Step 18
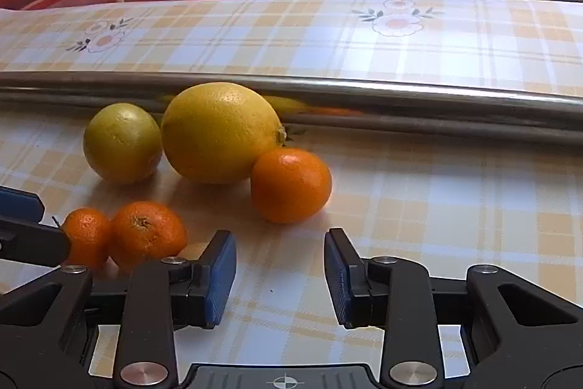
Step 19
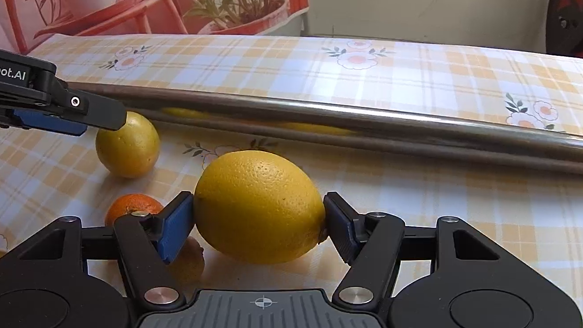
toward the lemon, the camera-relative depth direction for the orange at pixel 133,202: closer
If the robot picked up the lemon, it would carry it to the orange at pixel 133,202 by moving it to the left in the frame.
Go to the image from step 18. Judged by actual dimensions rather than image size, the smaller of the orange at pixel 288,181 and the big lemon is the orange.
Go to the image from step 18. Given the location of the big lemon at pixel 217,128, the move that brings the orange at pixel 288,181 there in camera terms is 3.4 cm left, 2.4 cm up and 1.3 cm forward.
